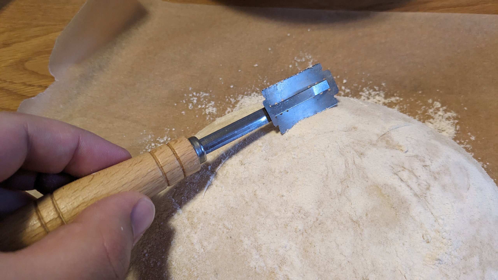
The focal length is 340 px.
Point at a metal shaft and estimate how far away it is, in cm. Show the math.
Position in the image: (235, 130)
Opposite edges: (202, 146), (267, 114)
Size in the image = √((267 − 202)² + (146 − 114)²) = 72 px
Physical size ≈ 3.3 cm
Distance = focal length × physical size / size in the image = 340 × 3.3 / 72 = 15.6 cm
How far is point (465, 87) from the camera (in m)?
0.209
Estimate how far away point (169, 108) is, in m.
0.219
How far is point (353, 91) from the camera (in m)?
0.218
